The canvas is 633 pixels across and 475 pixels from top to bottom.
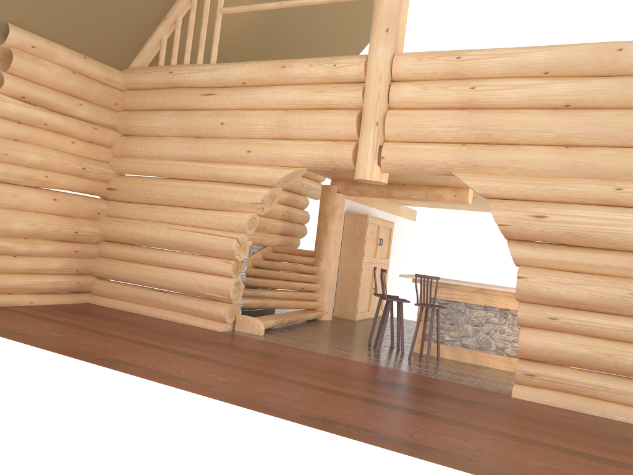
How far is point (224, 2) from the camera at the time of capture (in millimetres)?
10698

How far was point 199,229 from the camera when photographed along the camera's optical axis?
30.6 feet

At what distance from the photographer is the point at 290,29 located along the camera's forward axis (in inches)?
491

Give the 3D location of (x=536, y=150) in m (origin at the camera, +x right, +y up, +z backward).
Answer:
(2.79, 1.10, -6.96)

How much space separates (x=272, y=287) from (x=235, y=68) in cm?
442

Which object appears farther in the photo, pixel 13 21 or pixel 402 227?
pixel 402 227

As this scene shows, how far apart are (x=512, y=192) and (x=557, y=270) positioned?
113 cm

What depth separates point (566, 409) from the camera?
647 cm

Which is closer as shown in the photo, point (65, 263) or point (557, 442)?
point (557, 442)

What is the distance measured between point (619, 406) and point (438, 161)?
3.69m

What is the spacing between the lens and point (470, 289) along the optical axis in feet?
28.7

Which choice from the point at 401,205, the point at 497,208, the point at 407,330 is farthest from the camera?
the point at 401,205

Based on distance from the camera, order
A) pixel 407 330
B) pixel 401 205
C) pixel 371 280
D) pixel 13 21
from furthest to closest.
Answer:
pixel 401 205 → pixel 371 280 → pixel 407 330 → pixel 13 21

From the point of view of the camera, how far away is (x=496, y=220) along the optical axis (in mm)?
7035

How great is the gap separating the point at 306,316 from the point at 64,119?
18.4ft

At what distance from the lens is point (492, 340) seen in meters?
8.68

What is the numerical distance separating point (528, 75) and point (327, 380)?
4.69m

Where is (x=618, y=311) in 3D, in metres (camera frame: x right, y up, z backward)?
(3.55, -0.87, -6.44)

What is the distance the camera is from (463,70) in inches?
295

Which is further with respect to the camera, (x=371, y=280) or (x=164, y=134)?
(x=371, y=280)

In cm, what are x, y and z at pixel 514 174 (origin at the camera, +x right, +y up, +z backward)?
(257, 81, -711)

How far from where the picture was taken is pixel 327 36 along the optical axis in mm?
13468

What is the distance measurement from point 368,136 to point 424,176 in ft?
7.72
